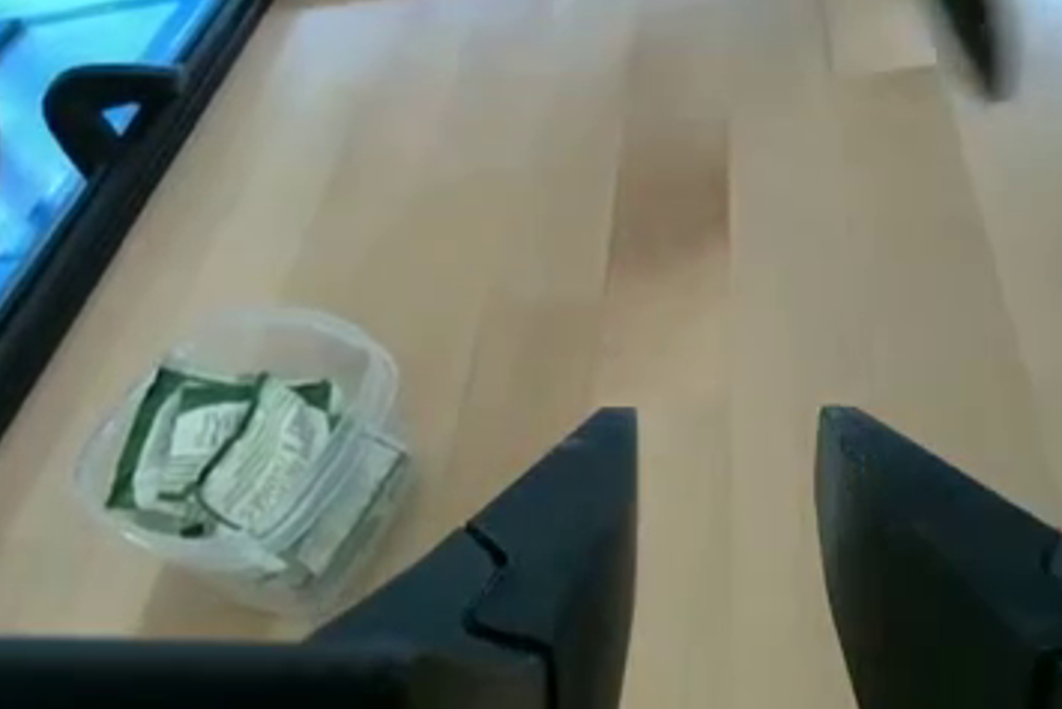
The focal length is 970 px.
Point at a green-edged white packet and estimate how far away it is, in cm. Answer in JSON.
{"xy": [258, 480], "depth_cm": 27.1}
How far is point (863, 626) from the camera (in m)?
0.09
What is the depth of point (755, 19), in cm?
49.1
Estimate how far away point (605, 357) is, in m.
0.35
